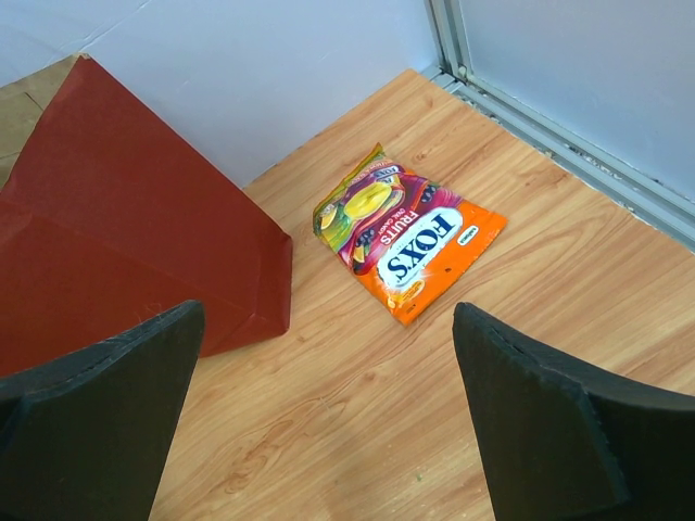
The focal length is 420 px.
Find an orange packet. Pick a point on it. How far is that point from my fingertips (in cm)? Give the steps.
Where the fingertips would meet: pixel (326, 313), depth ≈ 14.9 cm
Orange packet: pixel (406, 236), depth ≈ 39.9 cm
Ahead = object depth - fingertip depth = 39.9 - 14.9 = 25.0 cm
Right of the fingertips ≈ 6.5 cm
Down from the fingertips ≈ -4.0 cm
Total distance = √(ahead² + right² + down²) = √(25.0² + 6.5² + (-4.0)²) = 26.1 cm
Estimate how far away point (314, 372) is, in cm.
39.2
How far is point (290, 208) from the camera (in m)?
0.522
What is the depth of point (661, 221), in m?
0.360
